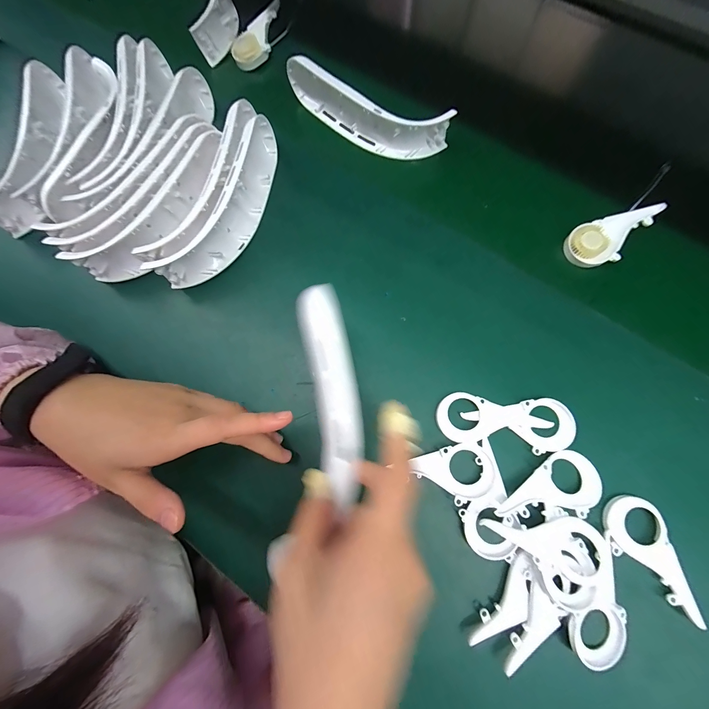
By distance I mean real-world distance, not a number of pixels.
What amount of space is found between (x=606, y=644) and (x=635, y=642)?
1.15 inches

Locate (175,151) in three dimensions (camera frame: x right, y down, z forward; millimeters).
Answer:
(-179, -203, 309)

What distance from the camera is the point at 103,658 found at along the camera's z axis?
160mm

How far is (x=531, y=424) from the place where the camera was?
0.271 metres

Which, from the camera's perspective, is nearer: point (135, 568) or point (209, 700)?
point (209, 700)

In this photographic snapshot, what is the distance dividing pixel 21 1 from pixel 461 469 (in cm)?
91.9

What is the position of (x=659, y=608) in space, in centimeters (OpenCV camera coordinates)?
(24.1, 20.1, 24.3)

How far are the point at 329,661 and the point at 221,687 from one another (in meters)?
0.117

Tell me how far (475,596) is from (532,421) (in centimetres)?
15.2

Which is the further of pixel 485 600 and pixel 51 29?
pixel 51 29

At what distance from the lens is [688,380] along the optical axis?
28.6 centimetres

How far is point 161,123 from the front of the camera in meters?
0.323

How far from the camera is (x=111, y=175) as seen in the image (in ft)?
1.017

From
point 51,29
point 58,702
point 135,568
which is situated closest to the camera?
point 58,702

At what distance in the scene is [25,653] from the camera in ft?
0.486

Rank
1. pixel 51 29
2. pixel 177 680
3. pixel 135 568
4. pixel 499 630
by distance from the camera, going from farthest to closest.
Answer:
pixel 51 29, pixel 499 630, pixel 135 568, pixel 177 680

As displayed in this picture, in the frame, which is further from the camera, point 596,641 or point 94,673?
point 596,641

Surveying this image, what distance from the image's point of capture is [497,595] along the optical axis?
0.247 meters

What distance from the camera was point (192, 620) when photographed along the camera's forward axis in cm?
22.0

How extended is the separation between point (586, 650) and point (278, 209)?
1.579 feet

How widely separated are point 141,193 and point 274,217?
127 millimetres

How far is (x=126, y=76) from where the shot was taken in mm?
345

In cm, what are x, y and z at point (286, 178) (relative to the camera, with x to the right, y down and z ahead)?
(-8.0, -20.6, 36.2)
